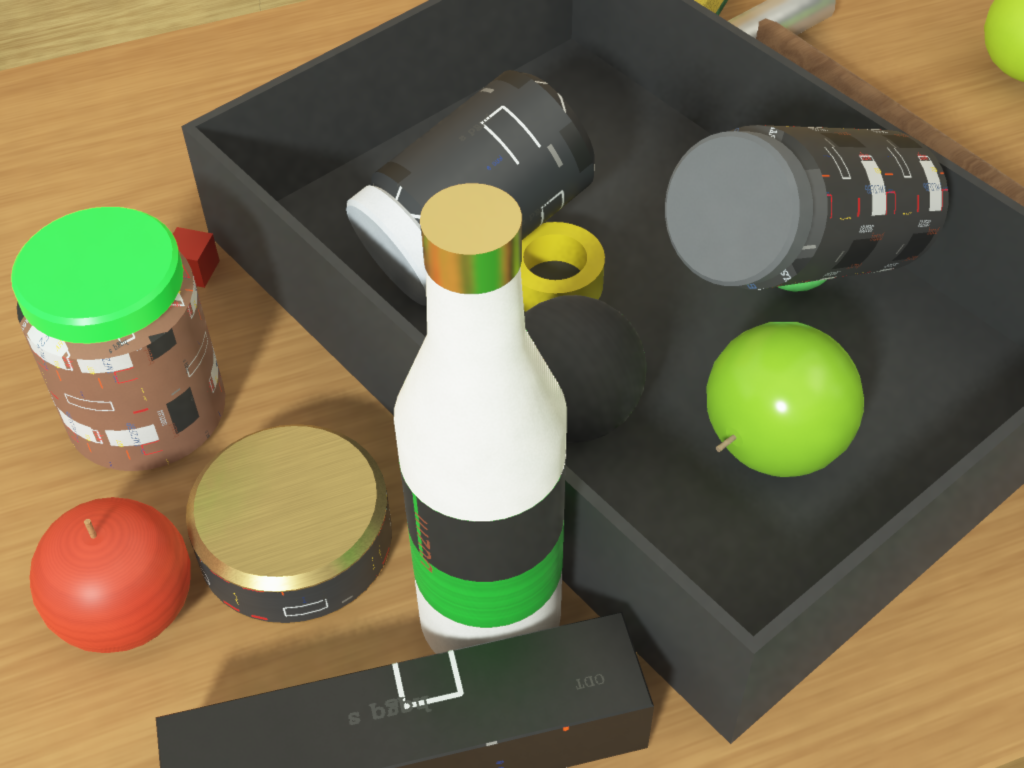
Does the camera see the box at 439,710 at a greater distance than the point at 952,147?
no
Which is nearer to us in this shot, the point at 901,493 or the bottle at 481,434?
bottle at 481,434
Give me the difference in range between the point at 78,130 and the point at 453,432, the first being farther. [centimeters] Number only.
33.5
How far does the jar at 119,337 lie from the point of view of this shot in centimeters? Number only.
56.3
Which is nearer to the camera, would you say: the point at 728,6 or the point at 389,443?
point at 389,443
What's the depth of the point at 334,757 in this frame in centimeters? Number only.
50.3
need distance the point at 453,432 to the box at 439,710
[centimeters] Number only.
12.5
